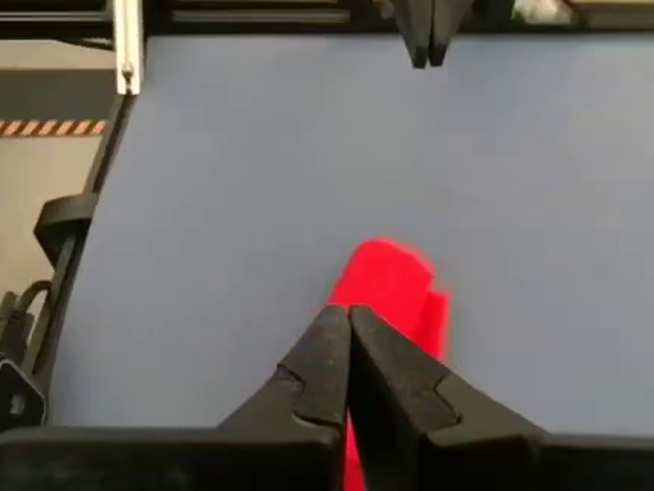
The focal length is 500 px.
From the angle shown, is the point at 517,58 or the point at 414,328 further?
the point at 517,58

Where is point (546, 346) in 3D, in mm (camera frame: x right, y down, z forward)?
(117, 54, 270)

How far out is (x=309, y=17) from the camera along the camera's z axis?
497 mm

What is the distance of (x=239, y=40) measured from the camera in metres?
0.484

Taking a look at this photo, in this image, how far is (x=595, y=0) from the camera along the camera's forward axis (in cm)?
54.5

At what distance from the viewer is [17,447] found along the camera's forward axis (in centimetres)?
3.3

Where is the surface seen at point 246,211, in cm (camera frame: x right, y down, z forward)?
(-5.4, -2.3, 32.6)

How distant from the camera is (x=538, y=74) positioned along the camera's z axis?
46.1 cm

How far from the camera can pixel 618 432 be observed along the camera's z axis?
24.0cm

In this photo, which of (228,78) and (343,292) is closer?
(343,292)

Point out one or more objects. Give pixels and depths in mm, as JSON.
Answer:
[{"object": "roll", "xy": [390, 289], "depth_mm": 250}]

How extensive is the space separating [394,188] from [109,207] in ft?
0.641

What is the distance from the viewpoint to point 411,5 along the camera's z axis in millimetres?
157

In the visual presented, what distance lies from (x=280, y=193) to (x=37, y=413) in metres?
0.193

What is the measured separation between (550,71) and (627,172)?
5.70 inches

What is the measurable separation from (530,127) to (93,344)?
355mm

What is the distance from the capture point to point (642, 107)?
0.430 metres

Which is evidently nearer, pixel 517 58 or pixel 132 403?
pixel 132 403
